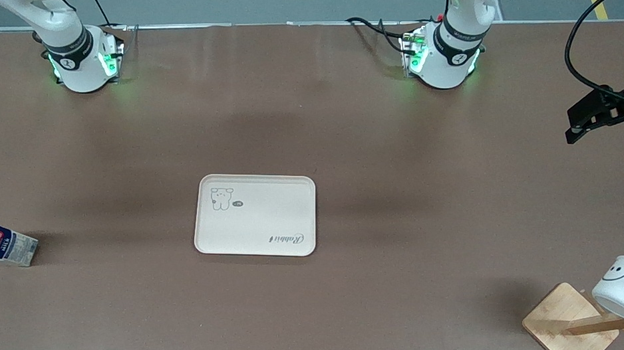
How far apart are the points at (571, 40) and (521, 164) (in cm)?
48.4
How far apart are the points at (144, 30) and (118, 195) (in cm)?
55.9
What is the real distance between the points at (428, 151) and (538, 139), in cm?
30.7
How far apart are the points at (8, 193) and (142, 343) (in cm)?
55.5
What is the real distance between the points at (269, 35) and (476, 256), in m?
0.86
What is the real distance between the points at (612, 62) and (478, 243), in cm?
74.5
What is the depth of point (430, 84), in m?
1.26
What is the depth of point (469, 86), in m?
1.26
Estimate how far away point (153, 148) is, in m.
1.22
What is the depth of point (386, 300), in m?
1.05
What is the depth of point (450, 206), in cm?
113.7
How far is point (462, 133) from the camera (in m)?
1.21
